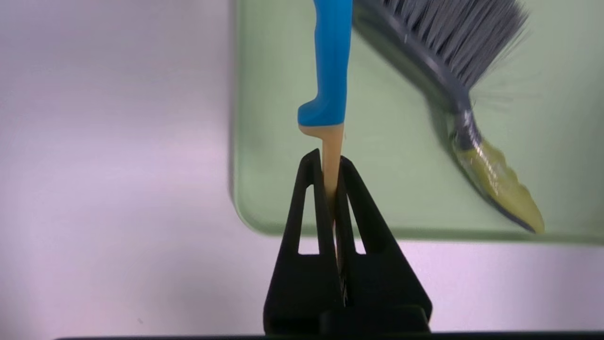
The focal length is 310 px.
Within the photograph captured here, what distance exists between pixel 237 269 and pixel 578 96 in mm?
330

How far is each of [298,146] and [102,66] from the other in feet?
0.522

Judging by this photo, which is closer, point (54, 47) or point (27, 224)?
point (54, 47)

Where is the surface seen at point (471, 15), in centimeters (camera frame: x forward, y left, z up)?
(19.1, -10.8, 9.9)

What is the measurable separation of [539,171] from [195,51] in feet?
1.012

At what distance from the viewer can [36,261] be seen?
0.263 metres

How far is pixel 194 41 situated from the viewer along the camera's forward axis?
0.225 metres

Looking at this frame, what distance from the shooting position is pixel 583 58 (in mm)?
245

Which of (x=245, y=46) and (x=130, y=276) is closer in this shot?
(x=245, y=46)

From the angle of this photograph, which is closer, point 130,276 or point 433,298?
point 130,276

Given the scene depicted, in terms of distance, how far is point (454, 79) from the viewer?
0.203 m

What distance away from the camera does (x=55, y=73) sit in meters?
0.224

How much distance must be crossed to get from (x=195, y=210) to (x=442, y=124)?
0.725 feet

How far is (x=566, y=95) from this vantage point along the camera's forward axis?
25.2 centimetres

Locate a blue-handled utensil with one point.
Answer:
(331, 71)

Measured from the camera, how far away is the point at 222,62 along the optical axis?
0.754 feet

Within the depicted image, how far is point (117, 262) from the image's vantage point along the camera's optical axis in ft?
0.878

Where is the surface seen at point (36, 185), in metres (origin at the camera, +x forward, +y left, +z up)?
(0.245, 0.216, -0.011)
